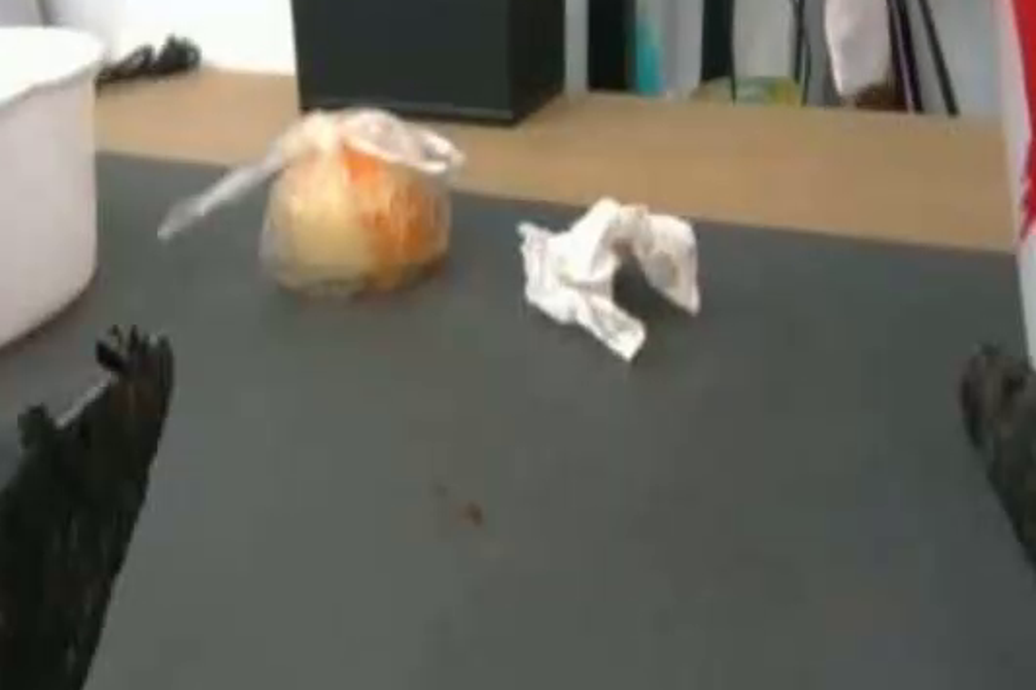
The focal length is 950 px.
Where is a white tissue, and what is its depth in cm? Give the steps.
Location: (572, 267)
Opposite edges: (525, 288), (697, 272)
Span in pixels = √((697 − 525)² + (288 − 272)²) = 173 px
Actual span ≈ 8.1 cm
Distance from the camera = focal length × actual span ÷ span in pixels = 950 × 8.1 ÷ 173 = 44.5 cm
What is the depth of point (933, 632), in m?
0.284
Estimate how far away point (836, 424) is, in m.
0.373
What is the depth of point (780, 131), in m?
0.701
